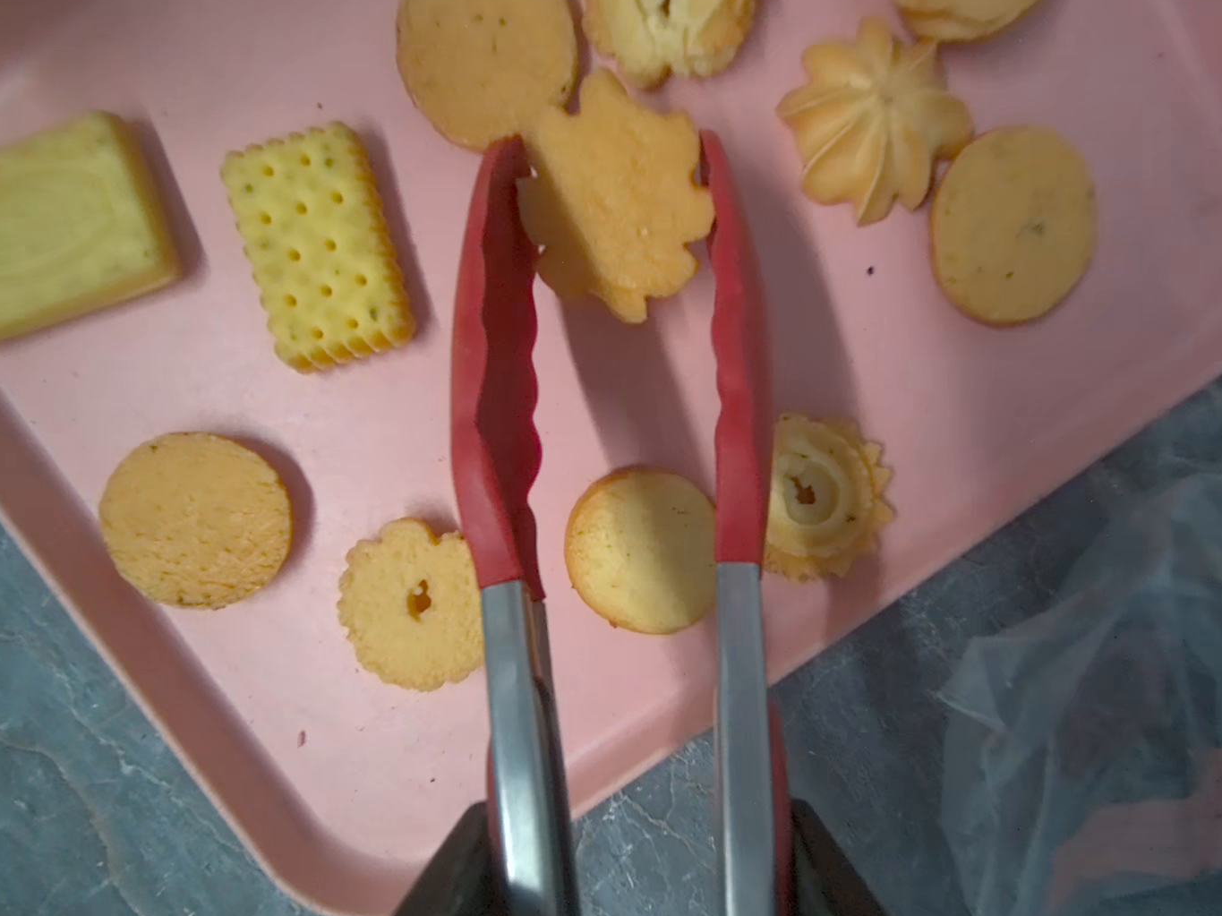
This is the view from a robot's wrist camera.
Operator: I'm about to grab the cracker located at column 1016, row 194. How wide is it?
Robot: Around 4.2 cm.
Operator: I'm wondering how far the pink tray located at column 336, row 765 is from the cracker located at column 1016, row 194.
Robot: Around 22.1 cm.
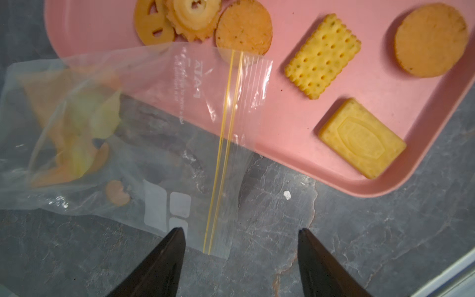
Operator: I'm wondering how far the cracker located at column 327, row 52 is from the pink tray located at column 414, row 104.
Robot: Around 7.8 cm.
